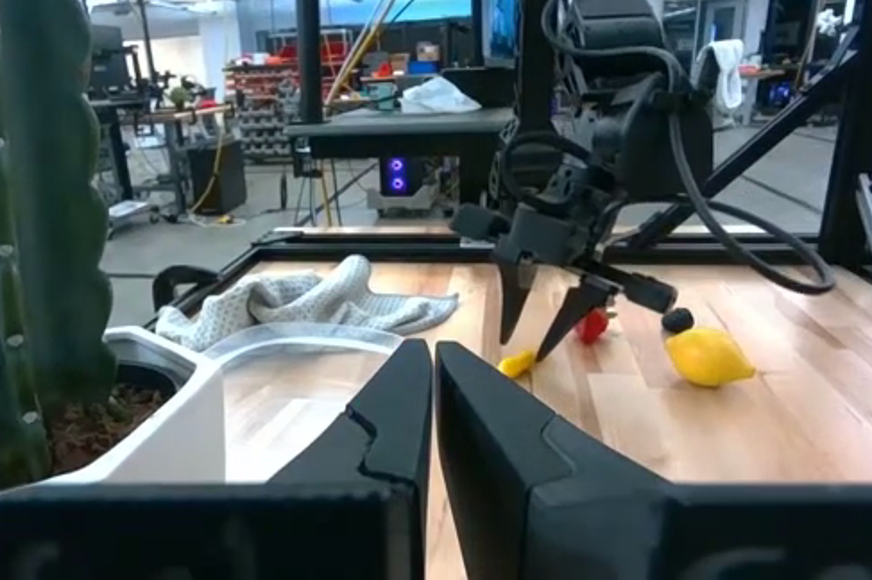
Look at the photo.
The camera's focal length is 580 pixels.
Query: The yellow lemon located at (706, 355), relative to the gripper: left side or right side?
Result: Right.
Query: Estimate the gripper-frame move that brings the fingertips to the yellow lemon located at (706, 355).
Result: Right by 254 millimetres; down by 174 millimetres; forward by 319 millimetres.
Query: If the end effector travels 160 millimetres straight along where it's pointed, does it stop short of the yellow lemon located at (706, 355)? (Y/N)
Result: Y.
